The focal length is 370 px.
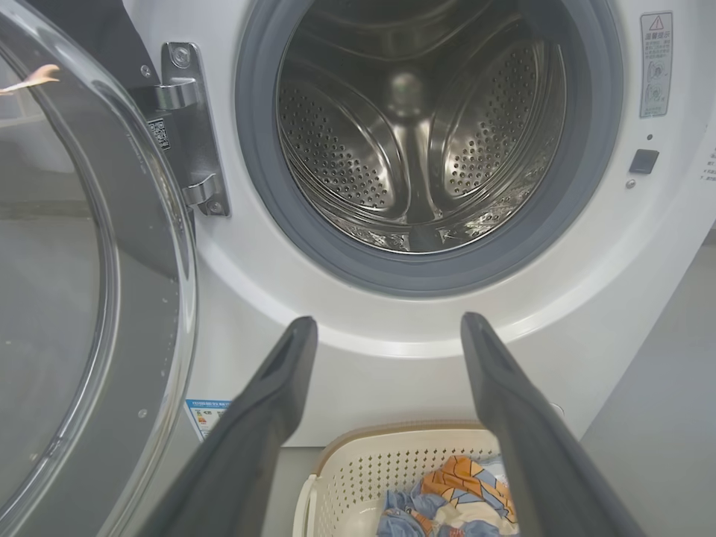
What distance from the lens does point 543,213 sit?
359 millimetres

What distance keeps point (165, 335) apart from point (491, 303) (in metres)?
0.32

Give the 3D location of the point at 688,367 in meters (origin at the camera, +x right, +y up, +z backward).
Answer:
(0.675, -0.206, -0.678)

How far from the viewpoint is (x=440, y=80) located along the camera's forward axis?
0.57 m

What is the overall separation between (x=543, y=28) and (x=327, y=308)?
338 millimetres

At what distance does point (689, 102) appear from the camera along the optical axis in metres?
0.27

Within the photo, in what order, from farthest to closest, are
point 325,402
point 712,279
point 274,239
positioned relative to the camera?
point 712,279, point 325,402, point 274,239

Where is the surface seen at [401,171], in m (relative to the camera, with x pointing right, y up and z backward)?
(0.079, 0.178, -0.661)

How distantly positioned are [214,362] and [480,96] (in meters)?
0.56

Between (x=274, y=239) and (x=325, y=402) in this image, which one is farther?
(x=325, y=402)

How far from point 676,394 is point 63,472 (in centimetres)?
87.5

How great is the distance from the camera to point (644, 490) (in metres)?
0.50

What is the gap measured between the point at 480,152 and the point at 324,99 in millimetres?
289

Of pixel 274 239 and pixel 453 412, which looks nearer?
pixel 274 239

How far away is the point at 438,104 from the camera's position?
593mm

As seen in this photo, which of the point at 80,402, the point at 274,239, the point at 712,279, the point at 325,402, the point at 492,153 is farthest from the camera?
the point at 712,279

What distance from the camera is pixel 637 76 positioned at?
0.27 m

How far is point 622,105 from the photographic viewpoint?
284 mm

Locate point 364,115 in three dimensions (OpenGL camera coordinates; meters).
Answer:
(0.010, 0.257, -0.611)

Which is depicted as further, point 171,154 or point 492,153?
point 492,153

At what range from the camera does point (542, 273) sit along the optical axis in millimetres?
383

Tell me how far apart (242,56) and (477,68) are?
0.42 m

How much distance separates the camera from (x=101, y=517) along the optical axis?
0.627 feet
